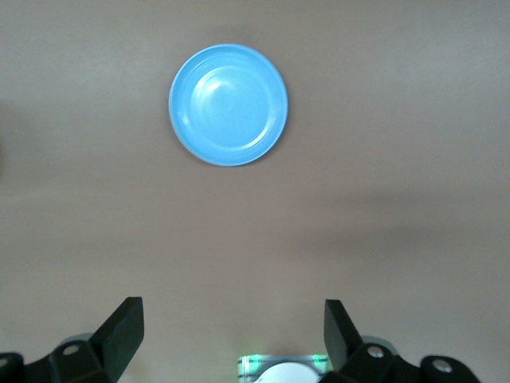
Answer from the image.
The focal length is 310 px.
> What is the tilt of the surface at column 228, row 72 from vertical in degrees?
Roughly 88°
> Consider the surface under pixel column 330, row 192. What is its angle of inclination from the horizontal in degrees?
Roughly 0°
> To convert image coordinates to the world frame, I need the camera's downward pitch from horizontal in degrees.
Roughly 78°
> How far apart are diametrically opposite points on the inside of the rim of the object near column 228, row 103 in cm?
Roughly 18.2 centimetres
